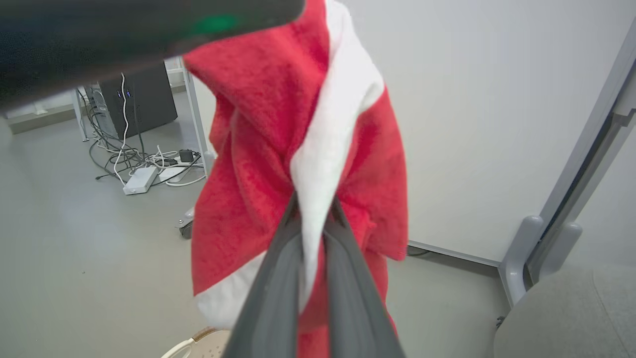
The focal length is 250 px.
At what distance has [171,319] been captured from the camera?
1.900 ft

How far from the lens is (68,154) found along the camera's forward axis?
4.683 ft

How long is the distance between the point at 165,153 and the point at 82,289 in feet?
3.194

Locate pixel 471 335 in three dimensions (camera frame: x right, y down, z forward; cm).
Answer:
(36.0, 36.8, 54.9)

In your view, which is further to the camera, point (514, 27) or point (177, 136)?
point (177, 136)

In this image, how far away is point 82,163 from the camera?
1.323m

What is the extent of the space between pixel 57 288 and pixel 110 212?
1.173 ft

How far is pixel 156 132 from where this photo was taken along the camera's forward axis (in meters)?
1.832

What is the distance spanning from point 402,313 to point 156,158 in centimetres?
136.8

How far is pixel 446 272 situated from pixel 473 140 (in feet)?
1.324

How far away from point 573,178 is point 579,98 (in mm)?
170

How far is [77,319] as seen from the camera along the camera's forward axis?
0.570m

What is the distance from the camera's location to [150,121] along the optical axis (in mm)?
1848

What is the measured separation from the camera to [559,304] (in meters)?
0.306

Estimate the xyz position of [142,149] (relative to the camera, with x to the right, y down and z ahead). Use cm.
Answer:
(-107.1, -17.5, 146.8)

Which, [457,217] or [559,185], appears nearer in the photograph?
[559,185]

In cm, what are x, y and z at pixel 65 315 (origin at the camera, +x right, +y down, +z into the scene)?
(-64.2, 35.3, 57.7)

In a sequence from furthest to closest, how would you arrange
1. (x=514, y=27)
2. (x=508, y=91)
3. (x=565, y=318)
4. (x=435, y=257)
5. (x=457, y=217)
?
(x=435, y=257) → (x=457, y=217) → (x=508, y=91) → (x=514, y=27) → (x=565, y=318)

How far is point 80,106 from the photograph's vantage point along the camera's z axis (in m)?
1.556

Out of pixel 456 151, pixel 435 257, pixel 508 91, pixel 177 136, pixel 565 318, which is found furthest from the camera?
pixel 177 136

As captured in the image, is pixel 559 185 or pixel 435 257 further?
pixel 435 257

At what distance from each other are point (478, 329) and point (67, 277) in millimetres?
1134

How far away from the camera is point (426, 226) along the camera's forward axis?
669mm
